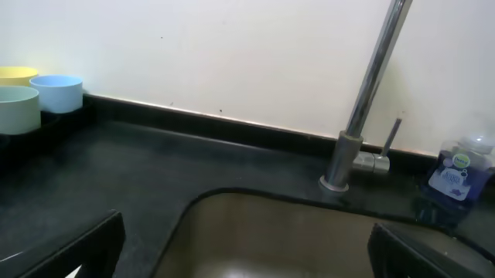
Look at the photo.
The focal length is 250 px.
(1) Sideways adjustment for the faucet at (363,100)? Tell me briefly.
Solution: Looks like 16.2 centimeters to the right.
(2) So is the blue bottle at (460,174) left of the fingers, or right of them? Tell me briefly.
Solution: Easy: right.
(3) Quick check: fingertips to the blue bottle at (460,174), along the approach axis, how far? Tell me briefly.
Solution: 25.6 centimeters ahead.
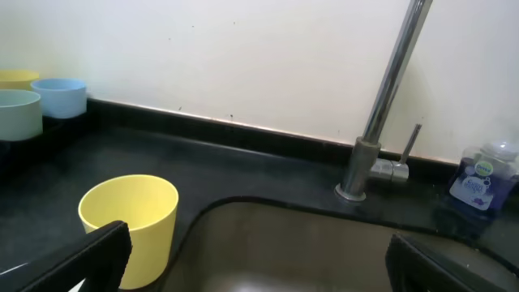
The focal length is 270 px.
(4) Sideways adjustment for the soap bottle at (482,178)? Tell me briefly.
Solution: Looks like 32.7 centimeters to the right.
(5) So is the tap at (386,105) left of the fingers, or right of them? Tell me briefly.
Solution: Easy: right.
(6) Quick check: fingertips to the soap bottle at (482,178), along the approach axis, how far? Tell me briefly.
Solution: 25.8 centimeters ahead.
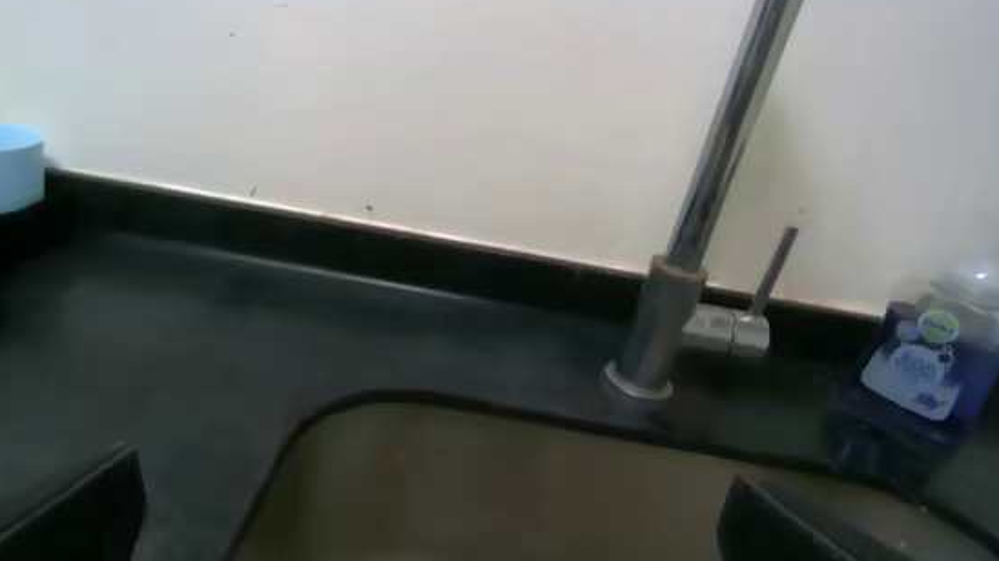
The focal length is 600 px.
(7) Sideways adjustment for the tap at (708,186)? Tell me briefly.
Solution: Looks like 16.1 centimeters to the right.
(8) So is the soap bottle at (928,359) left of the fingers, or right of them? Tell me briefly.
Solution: Easy: right.
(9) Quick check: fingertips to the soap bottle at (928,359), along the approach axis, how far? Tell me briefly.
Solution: 25.8 centimeters ahead.
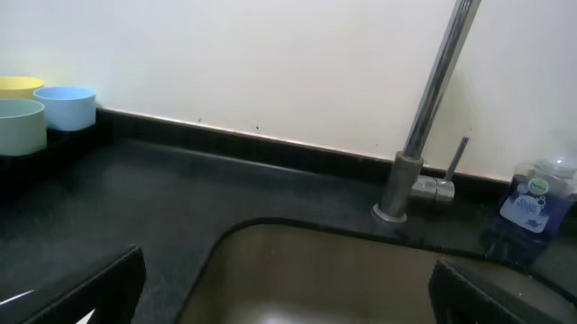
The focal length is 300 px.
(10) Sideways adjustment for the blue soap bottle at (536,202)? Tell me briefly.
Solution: Looks like 32.7 centimeters to the right.
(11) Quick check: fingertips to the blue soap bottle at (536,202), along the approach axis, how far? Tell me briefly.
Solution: 25.6 centimeters ahead.
